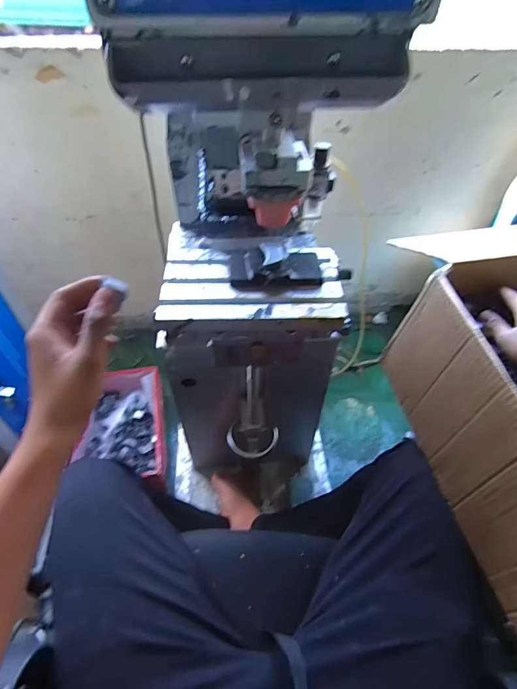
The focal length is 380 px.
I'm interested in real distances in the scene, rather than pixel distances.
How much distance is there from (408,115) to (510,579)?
3.723ft

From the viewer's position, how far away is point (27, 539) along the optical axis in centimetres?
30.3

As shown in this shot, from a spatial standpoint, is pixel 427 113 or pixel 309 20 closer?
pixel 309 20

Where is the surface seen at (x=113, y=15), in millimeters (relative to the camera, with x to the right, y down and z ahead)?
(-70, -160, 185)

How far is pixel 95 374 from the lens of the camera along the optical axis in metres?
0.325

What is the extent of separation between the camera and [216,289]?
421 millimetres

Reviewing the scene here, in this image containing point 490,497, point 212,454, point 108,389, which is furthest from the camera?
point 108,389

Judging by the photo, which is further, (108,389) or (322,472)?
(108,389)

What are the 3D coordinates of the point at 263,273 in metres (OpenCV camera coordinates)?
(0.005, -0.077, 0.409)

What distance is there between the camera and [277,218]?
0.391 meters

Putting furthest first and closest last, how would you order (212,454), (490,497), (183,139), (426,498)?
(212,454)
(183,139)
(426,498)
(490,497)

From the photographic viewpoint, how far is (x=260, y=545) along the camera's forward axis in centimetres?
58.2

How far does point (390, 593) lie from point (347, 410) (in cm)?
90.8

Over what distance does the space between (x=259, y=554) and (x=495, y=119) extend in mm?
1299

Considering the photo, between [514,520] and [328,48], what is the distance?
473 mm

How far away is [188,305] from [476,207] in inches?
50.35

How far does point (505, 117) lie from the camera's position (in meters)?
1.098

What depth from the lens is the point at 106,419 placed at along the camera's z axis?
1210mm

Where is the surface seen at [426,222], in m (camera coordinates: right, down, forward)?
(0.578, -0.421, 1.309)

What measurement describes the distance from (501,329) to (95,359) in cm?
49.1

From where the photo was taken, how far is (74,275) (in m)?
1.296

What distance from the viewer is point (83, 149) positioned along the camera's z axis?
1.102 metres

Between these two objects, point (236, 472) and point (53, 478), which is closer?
point (53, 478)
